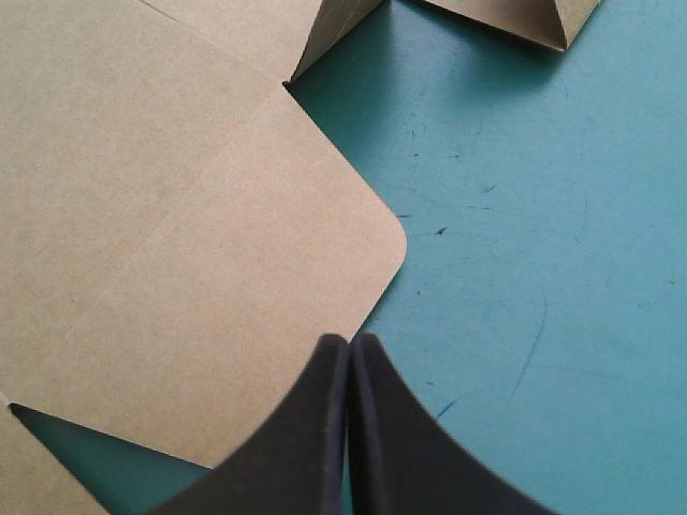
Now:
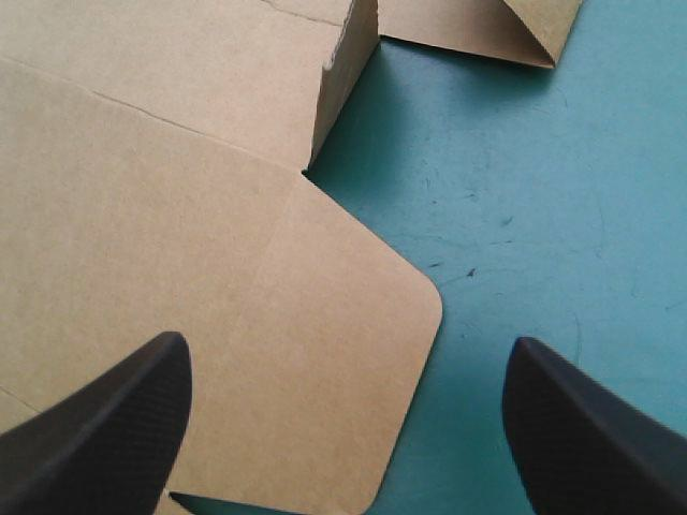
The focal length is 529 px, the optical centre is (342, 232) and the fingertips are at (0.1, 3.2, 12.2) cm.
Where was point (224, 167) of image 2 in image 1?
[196, 60]
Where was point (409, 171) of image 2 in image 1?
[396, 120]
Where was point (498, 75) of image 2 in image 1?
[505, 53]
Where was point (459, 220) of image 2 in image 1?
[439, 178]
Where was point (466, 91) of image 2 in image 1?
[470, 60]
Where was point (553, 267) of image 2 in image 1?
[528, 243]
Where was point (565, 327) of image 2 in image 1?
[531, 305]
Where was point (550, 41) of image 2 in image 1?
[567, 21]
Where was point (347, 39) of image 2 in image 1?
out of view
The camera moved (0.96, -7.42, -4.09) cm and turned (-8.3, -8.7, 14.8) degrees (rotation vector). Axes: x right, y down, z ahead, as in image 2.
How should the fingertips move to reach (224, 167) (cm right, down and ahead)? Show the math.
Same point in image 1: (196, 60)
Lens distortion: small
Corrected for the turn = (196, 60) rotated by (8.3, 8.7, -14.8) degrees = (224, 14)
Shift in y = 14 - 167 = -153 px
Pixels from centre = 14 - 232 = -218 px
Depth = (focal length * move down - pixels from centre * move ahead) / shift = (529 * (-7.42) - (-218) * (-4.09)) / (-153) = (-3925.18 - 891.62) / (-153) = -4816.8 / (-153) = 31.5 cm
Right of the camera = (x - centre x) * depth / focal length = (224 - 342) * 31.5 / 529 = -7.0 cm
Down from the camera = (y - centre y) * depth / focal length = (167 - 232) * 31.5 / 529 = -3.9 cm
From the fingertips = (right, down, depth) - fingertips = (-7.0, -3.9, 31.5) - (0.1, 3.2, 12.2) = (-7.1, -7.1, 19.3) cm
Would the fingertips close on that exact spot? no
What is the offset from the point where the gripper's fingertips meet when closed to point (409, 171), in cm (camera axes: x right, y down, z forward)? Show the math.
Same point in image 1: (396, 120)
Lens distortion: small
Corrected for the turn = (396, 120) rotated by (8.3, 8.7, -14.8) degrees = (439, 12)
Shift in y = 12 - 171 = -159 px
Pixels from centre = 12 - 232 = -220 px
Depth = (focal length * move down - pixels from centre * move ahead) / shift = (529 * (-7.42) - (-220) * (-4.09)) / (-159) = (-3925.18 - 899.8) / (-159) = -4824.98 / (-159) = 30.3 cm
Right of the camera = (x - centre x) * depth / focal length = (409 - 342) * 30.3 / 529 = 3.8 cm
Down from the camera = (y - centre y) * depth / focal length = (171 - 232) * 30.3 / 529 = -3.5 cm
From the fingertips = (right, down, depth) - fingertips = (3.8, -3.5, 30.3) - (0.1, 3.2, 12.2) = (3.7, -6.7, 18.1) cm
Would the fingertips close on that exact spot? no
